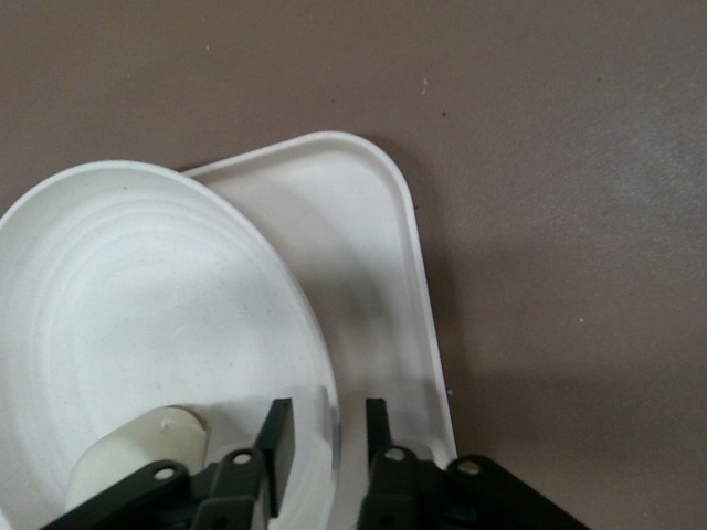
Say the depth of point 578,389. Roughly 0.152 m from the viewpoint.
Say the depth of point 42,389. Roughly 0.212 m from the viewpoint.
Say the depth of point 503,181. Roughly 0.156 m from the viewpoint.
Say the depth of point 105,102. Roughly 0.212 m from the viewpoint.
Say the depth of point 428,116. Roughly 0.164 m from the viewpoint.
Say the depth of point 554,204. Roughly 0.151 m from the viewpoint.
